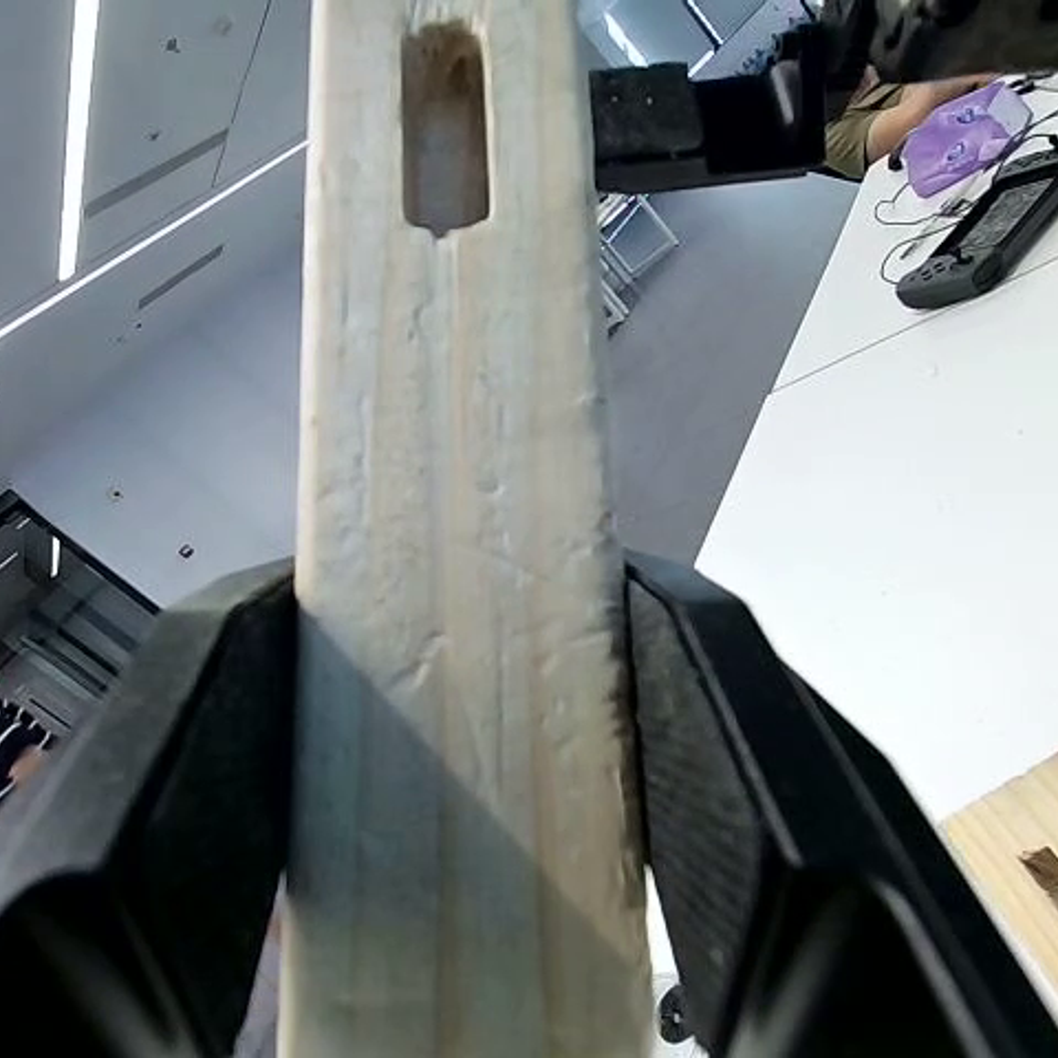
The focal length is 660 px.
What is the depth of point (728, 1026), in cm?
6.4
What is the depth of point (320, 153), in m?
0.090
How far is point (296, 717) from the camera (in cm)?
7.8
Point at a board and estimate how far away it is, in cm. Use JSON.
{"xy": [463, 882], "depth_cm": 7.3}
